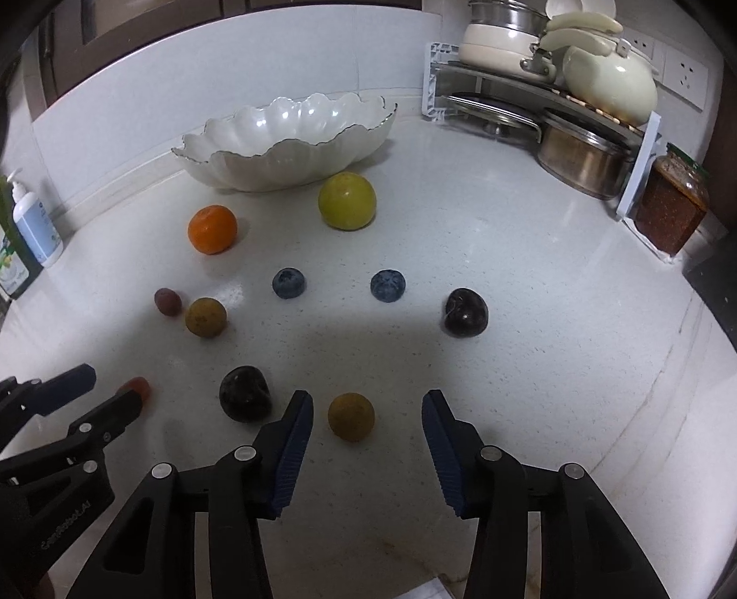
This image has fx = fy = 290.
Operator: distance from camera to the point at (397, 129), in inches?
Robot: 17.6 inches.
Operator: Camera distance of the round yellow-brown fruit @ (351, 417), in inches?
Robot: 4.9 inches.
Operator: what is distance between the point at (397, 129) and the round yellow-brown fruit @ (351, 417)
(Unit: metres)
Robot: 0.476 metres.
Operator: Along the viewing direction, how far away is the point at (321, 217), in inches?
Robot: 10.2 inches.
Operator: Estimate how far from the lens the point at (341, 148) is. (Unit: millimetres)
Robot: 254 millimetres.
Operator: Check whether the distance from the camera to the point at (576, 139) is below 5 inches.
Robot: No.
